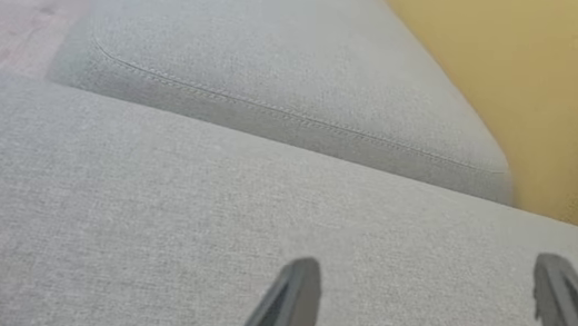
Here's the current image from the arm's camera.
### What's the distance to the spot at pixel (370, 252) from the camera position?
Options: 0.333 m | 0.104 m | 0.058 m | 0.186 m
0.333 m

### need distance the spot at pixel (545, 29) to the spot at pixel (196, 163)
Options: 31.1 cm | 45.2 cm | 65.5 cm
65.5 cm

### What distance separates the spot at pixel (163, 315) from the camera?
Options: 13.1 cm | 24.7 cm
24.7 cm

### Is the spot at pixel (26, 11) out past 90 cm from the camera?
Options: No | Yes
Yes

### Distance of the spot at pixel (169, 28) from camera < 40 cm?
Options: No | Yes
No

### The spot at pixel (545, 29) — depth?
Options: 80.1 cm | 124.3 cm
80.1 cm

